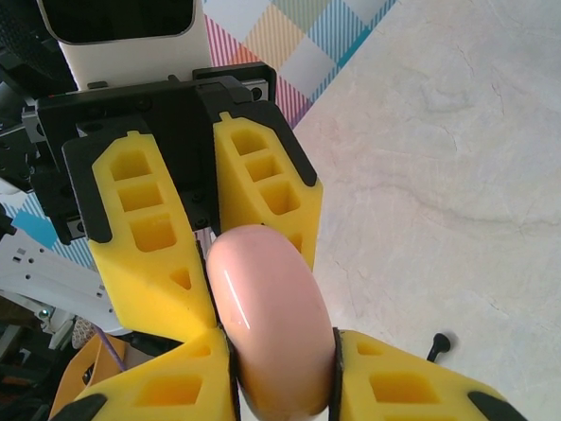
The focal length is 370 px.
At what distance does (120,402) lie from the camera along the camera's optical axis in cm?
6.0

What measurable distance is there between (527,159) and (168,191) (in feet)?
1.143

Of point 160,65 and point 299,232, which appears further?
point 160,65

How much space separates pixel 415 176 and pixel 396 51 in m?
0.256

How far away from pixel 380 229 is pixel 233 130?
0.345 metres

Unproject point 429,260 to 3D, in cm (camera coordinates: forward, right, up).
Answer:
(36.8, 14.7, -5.0)

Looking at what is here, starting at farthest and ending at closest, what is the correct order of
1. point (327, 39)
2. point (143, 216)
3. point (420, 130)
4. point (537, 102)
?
point (327, 39)
point (420, 130)
point (537, 102)
point (143, 216)

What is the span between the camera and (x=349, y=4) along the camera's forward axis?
694 millimetres

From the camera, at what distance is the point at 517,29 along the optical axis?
16.34 inches

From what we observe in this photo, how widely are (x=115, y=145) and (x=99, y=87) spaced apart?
0.041 m

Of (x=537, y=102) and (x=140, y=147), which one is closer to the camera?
(x=140, y=147)

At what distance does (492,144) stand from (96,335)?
0.920 meters

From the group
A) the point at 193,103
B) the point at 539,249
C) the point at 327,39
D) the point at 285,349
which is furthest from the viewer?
the point at 327,39

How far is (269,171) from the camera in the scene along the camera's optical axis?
0.121 m

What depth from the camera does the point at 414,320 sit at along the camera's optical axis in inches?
13.81

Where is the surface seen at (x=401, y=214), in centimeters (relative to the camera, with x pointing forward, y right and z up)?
(42.3, 13.7, -0.4)

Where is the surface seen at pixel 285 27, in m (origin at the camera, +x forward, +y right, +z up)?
(0.687, 0.009, 0.338)

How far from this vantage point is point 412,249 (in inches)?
15.33

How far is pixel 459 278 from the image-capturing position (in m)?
0.336

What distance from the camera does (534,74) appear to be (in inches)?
14.64

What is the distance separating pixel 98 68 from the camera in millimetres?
131

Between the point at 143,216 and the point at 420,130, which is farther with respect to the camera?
the point at 420,130

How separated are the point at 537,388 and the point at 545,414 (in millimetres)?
16
